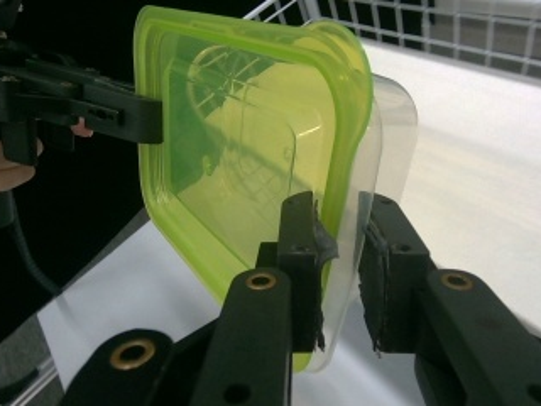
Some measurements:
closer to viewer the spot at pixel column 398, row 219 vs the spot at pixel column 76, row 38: the spot at pixel column 398, row 219
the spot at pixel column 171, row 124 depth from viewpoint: 20 cm
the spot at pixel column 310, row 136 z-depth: 15 cm
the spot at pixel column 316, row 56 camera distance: 9 cm
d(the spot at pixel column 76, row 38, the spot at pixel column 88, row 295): 76 cm
